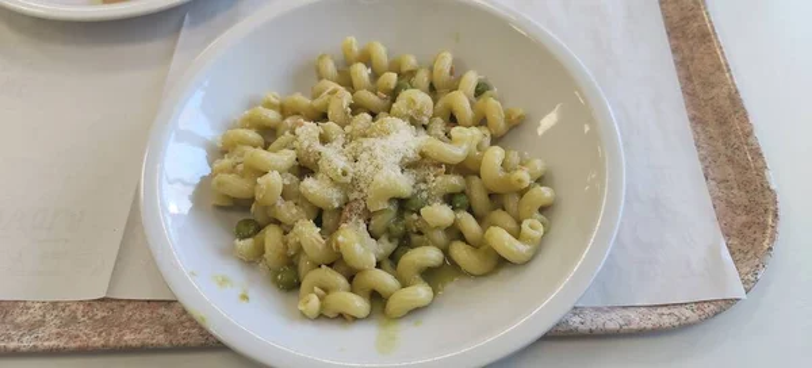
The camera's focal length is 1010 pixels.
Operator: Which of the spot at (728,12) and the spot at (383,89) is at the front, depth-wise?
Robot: The spot at (383,89), it seems.
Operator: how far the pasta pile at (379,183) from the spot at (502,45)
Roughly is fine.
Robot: Best guess: 12 centimeters.
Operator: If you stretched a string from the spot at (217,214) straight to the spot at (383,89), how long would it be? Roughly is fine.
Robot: Around 11 centimeters.
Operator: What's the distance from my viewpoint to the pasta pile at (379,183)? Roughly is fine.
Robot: 47 centimeters.
